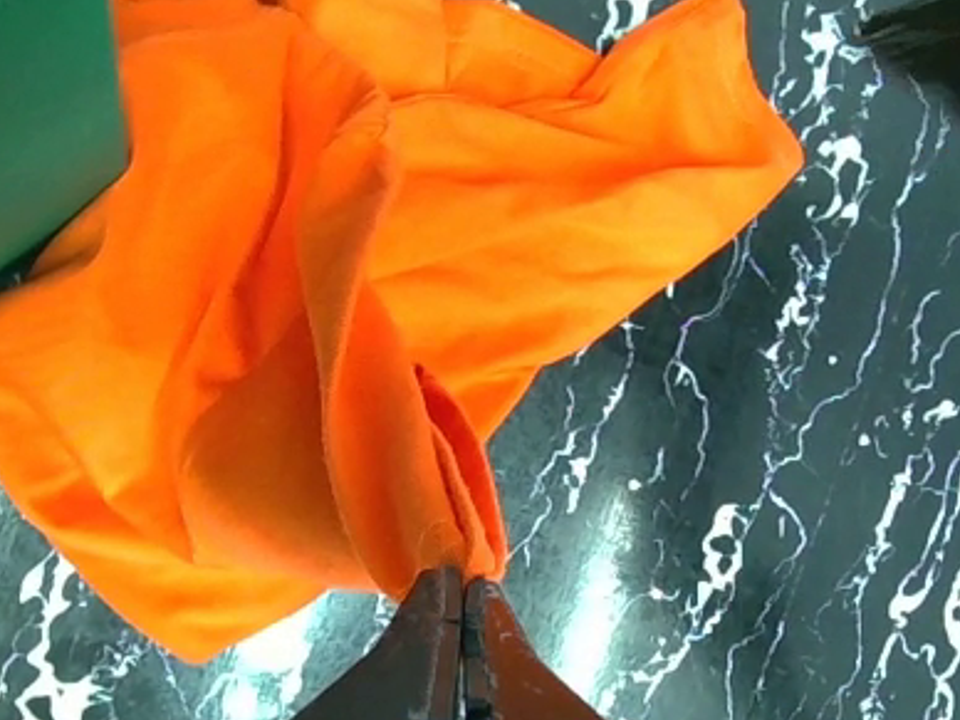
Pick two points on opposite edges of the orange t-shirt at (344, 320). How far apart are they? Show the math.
Physical size ≈ 28.3 cm
Opposite edges: (214, 652), (471, 1)
Size in pixels = √((471 − 214)² + (652 − 1)²) = 700 px
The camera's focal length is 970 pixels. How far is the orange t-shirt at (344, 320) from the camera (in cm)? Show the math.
Depth = focal length × physical size ÷ size in pixels = 970 × 28.3 ÷ 700 = 39.2 cm
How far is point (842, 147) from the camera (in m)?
0.473
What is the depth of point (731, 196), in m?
0.426
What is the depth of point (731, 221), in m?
0.433
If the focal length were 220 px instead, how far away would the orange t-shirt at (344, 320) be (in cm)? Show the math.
Depth = focal length × physical size ÷ size in pixels = 220 × 28.3 ÷ 700 = 8.9 cm
